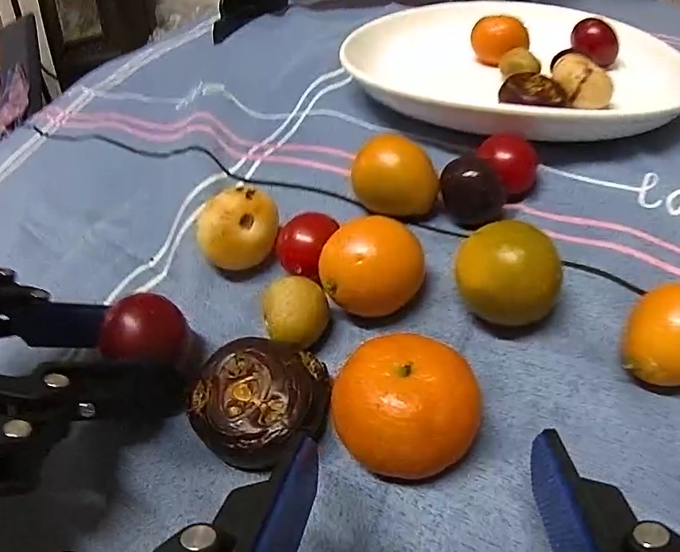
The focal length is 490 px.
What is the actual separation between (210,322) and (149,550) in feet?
0.322

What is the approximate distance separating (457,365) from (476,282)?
0.125 feet

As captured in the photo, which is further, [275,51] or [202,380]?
[275,51]

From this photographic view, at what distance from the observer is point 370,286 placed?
6.76 inches

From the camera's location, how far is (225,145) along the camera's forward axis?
304mm

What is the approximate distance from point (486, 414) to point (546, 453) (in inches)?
1.91

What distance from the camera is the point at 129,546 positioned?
13.5 cm

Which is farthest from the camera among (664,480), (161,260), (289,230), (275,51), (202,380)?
(275,51)

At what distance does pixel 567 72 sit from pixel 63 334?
296 mm

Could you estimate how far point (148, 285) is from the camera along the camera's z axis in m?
0.228

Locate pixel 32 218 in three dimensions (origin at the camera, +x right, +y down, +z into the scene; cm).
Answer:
(-23.2, -4.7, 31.2)

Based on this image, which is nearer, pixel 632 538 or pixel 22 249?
pixel 632 538

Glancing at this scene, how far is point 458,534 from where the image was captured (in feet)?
0.401

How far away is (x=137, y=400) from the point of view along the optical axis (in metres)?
0.155

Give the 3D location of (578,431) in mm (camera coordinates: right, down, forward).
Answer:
(75, 49, 136)

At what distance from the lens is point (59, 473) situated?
160 millimetres

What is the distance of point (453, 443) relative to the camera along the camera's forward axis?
0.411ft

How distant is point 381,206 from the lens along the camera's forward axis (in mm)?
221

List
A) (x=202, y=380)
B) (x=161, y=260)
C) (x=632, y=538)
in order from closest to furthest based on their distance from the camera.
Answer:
(x=632, y=538), (x=202, y=380), (x=161, y=260)

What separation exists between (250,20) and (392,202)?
0.482 metres

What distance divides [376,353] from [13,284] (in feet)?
0.508

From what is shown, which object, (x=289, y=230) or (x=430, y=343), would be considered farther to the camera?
(x=289, y=230)

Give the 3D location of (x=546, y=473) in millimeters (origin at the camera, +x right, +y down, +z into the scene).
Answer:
(46, 45, 98)
